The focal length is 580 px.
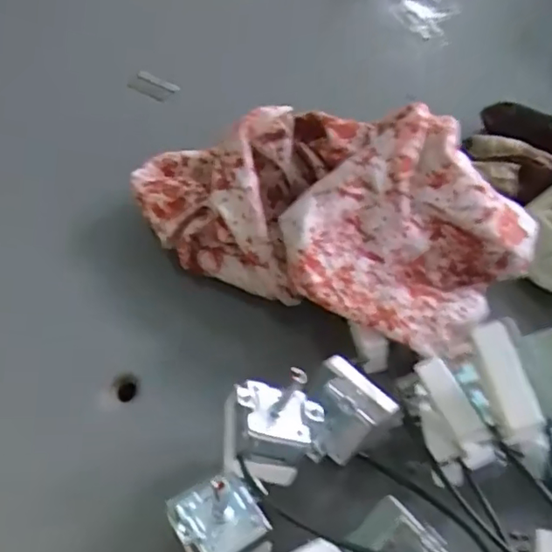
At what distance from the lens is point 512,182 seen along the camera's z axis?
0.362m

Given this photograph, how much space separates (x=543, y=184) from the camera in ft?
1.179

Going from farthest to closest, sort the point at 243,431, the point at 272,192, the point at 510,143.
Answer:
the point at 510,143 → the point at 272,192 → the point at 243,431

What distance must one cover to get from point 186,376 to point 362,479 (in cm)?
10.0

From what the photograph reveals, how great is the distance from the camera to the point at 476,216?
28.0cm

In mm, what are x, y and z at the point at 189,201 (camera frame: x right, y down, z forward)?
(-49, -43, 333)

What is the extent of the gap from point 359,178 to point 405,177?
0.071ft

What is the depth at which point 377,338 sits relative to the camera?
0.904 ft

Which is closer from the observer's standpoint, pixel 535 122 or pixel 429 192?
pixel 429 192

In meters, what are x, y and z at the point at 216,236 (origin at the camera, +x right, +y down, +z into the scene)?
(-0.033, -0.022, 0.326)

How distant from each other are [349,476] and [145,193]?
0.189 meters

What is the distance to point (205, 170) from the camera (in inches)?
14.06

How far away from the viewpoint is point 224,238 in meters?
0.326

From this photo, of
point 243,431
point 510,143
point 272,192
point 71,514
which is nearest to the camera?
point 243,431

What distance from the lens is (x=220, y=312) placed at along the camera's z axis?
1.057 ft

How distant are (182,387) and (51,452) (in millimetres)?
70

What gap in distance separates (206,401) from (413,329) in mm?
106

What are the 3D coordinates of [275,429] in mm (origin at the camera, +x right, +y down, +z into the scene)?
(0, 59, 225)

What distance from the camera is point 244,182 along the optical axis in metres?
0.306

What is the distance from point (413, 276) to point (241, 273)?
0.092m

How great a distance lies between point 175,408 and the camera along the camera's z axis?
0.287 metres

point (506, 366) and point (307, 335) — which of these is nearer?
point (506, 366)

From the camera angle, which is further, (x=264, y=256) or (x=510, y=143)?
(x=510, y=143)
